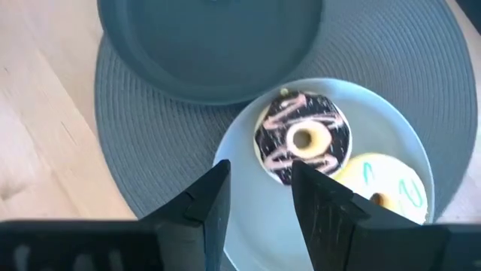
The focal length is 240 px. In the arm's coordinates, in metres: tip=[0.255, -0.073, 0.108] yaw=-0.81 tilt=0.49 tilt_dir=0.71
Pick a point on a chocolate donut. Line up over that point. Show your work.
Chocolate donut: at (301, 115)
Where the gripper would land: (247, 173)
Gap right in the image ~ 0.043 m
Gap up in the image ~ 0.048 m
Image right, in the arm's axes = (cos(yaw), sin(yaw)) = (cos(-0.81), sin(-0.81)) = (0.689, -0.724)
Image up, in the arm's axes = (-sin(yaw), cos(yaw)) = (0.724, 0.689)
Move = gap right * image right + gap up * image up = 0.043 * (0.689, -0.724) + 0.048 * (0.724, 0.689) = (0.064, 0.002) m
Goal = tip + move = (0.255, -0.073) + (0.064, 0.002) = (0.319, -0.071) m
Length of the move = sqrt(0.064**2 + 0.002**2) = 0.064 m
Lined up already (within 0.02 m)? 0.064 >= 0.02, so no
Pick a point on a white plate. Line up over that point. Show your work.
White plate: at (264, 247)
Where the gripper would land: (247, 173)
Gap right in the image ~ 0.016 m
Gap up in the image ~ -0.065 m
Image right, in the arm's axes = (cos(yaw), sin(yaw)) = (cos(-0.81), sin(-0.81)) = (0.689, -0.724)
Image up, in the arm's axes = (-sin(yaw), cos(yaw)) = (0.724, 0.689)
Move = gap right * image right + gap up * image up = 0.016 * (0.689, -0.724) + (-0.065) * (0.724, 0.689) = (-0.036, -0.056) m
Goal = tip + move = (0.255, -0.073) + (-0.036, -0.056) = (0.219, -0.129) m
Length of the move = sqrt((-0.036)**2 + (-0.056)**2) = 0.067 m
Lined up already (within 0.02 m)? 0.067 >= 0.02, so no
